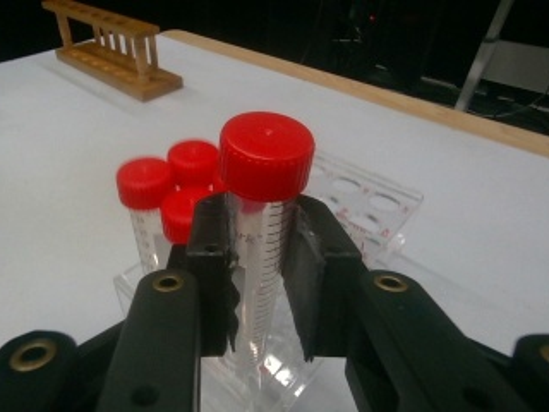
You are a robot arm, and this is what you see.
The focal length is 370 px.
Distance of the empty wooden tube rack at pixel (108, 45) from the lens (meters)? 0.587 m
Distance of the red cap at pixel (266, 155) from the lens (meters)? 0.073 m
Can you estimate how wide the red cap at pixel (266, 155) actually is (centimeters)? 1.9 cm
